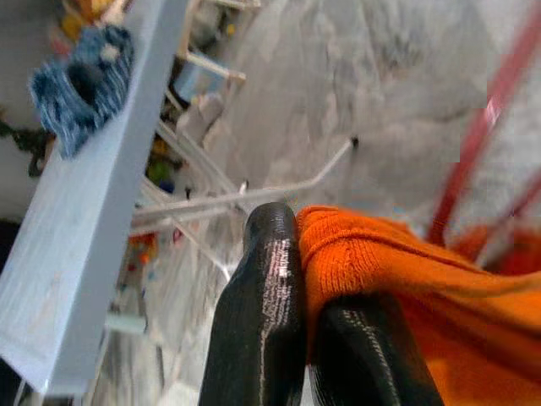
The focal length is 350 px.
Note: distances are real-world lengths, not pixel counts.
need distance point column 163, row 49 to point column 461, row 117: around 72.5 centimetres
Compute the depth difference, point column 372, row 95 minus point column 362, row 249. around 103.5 centimetres
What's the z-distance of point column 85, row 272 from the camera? around 39.8 centimetres
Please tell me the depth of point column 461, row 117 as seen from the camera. around 86.2 centimetres
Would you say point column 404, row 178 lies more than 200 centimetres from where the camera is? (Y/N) N
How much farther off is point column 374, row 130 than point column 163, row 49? around 51.1 centimetres
